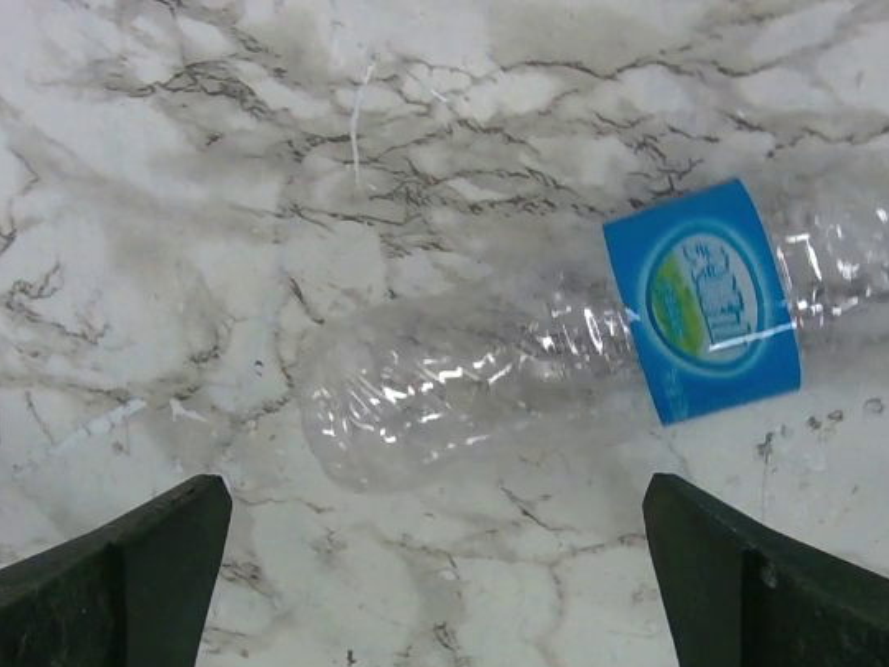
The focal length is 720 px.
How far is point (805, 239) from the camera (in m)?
0.23
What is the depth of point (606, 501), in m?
0.27
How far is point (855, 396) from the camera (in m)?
0.24
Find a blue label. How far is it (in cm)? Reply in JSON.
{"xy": [688, 247], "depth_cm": 17.9}
